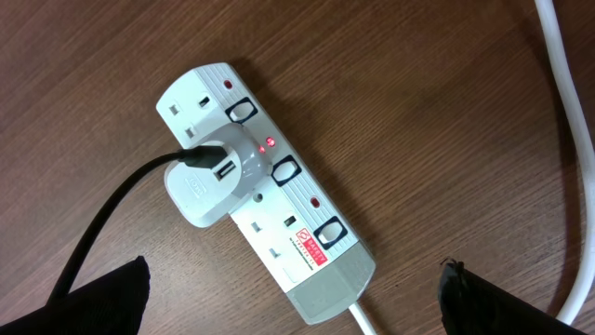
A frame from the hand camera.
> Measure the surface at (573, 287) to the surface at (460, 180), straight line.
Around 10.0 cm.
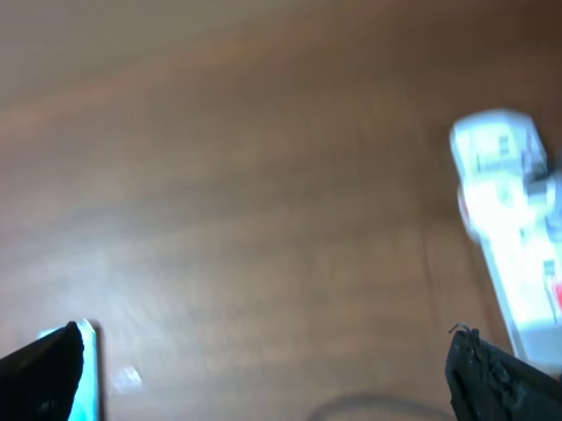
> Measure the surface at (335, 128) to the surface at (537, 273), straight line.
Around 21.9 cm.
